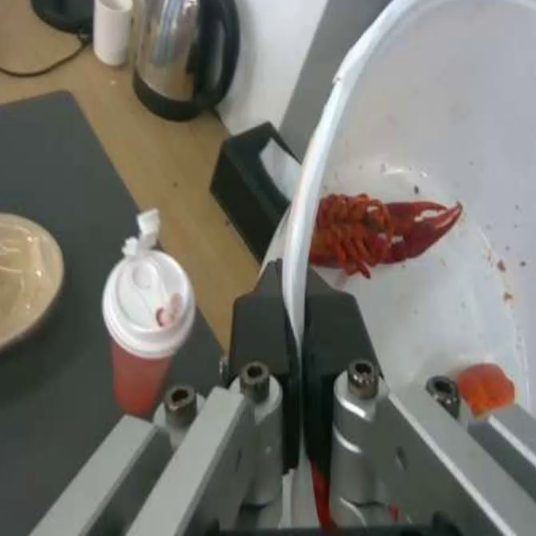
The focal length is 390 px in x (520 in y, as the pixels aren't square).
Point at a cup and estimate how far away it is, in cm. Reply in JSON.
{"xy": [113, 3], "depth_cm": 75.9}
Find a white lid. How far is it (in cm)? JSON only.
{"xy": [148, 303], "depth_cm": 38.4}
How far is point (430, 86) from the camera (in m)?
0.17
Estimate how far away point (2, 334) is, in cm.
44.2
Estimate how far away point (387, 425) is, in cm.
8.0
